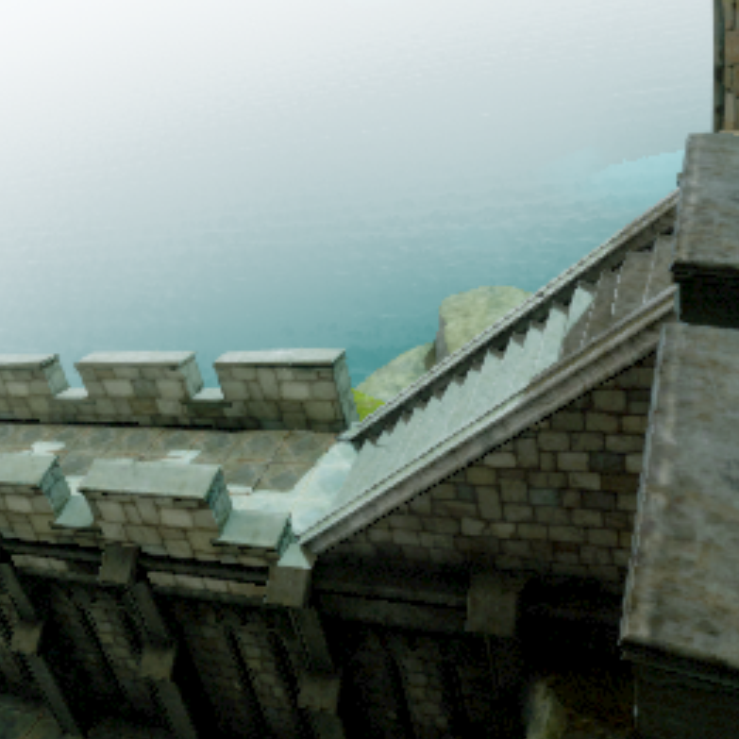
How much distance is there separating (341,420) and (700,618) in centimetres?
1194

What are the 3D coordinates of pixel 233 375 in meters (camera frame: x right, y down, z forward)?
(-2.44, 0.12, 15.55)

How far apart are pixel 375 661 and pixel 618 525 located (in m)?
4.57

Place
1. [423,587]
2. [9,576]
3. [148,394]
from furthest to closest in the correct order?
[148,394] > [9,576] > [423,587]

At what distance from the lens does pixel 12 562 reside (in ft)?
48.4

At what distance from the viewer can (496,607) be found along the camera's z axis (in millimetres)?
11474

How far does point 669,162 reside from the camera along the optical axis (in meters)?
84.0

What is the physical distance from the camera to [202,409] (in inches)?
638

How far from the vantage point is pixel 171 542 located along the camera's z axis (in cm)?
1314

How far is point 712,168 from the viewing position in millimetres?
7320

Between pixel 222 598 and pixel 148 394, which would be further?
pixel 148 394

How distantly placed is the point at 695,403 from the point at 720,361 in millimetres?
444

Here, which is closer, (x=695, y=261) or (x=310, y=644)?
(x=695, y=261)

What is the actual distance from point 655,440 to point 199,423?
12748 millimetres

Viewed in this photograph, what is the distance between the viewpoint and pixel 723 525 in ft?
13.2

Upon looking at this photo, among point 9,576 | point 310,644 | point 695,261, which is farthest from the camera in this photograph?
point 9,576

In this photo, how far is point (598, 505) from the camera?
423 inches

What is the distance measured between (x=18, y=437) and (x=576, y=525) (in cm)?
1143

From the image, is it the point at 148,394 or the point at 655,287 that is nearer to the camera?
the point at 655,287

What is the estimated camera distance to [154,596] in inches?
548

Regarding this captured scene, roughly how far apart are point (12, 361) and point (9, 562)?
452 cm

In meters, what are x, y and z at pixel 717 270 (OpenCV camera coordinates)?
(2.08, -0.60, 6.03)

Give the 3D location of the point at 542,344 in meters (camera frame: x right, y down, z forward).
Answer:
(2.06, -0.30, 11.93)
